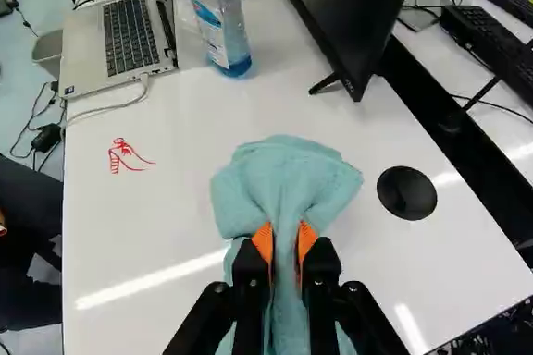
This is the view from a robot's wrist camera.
the flat black disc width	9.0 cm
which nearer the open laptop vs the dark monitor	the dark monitor
